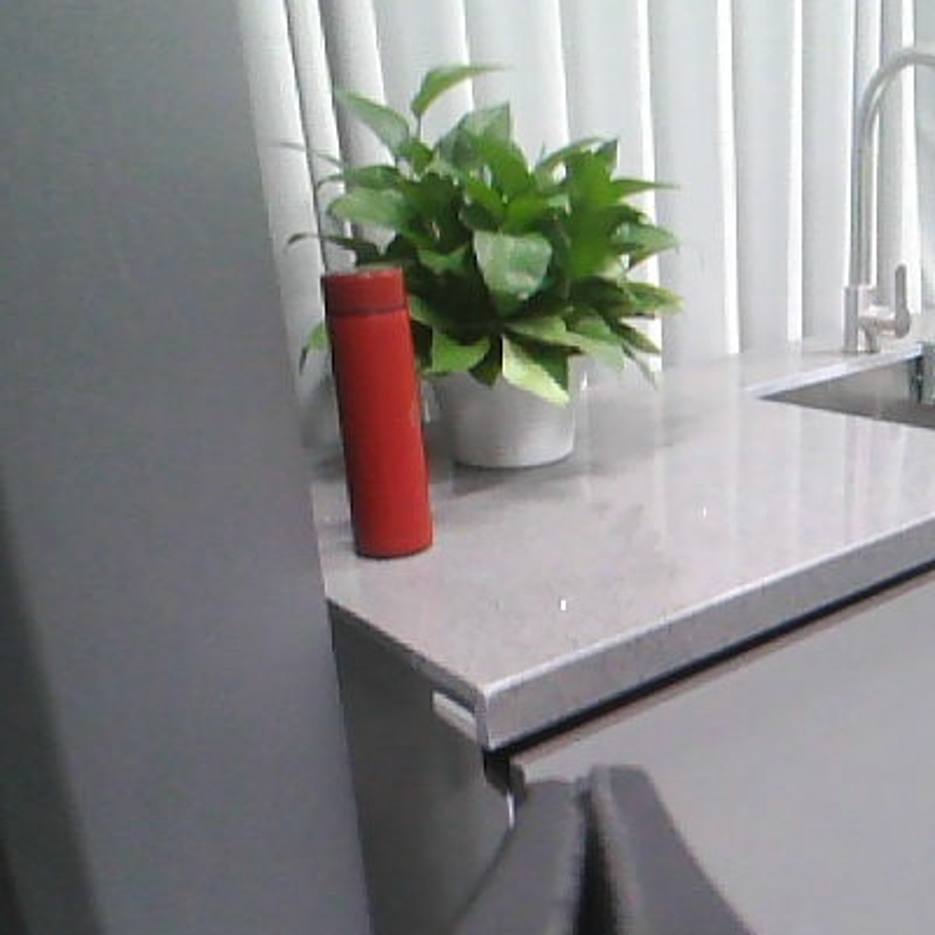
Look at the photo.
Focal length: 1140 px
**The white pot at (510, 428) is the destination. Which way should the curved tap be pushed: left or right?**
Left

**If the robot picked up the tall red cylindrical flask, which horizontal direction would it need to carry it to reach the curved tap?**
Right

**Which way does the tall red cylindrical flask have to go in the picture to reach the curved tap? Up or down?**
Up

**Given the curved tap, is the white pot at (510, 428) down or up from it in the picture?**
Down

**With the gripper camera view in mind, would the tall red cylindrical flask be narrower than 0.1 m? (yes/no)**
Yes

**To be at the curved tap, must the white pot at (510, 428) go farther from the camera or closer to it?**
Farther

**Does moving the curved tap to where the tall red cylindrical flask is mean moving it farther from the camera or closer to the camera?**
Closer

